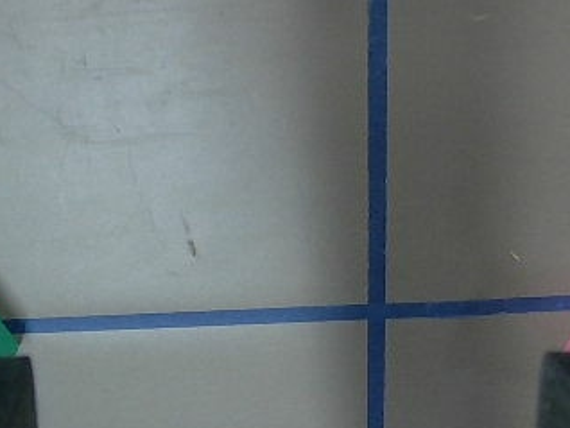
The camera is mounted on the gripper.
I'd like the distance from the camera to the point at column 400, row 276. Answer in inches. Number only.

19.0

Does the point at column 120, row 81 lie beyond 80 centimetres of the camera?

no

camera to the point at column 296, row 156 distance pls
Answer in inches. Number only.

17.8

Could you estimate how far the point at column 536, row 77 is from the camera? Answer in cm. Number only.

44.0

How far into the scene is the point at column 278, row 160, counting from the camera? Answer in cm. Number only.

45.4

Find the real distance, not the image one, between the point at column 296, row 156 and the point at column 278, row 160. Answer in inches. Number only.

0.4

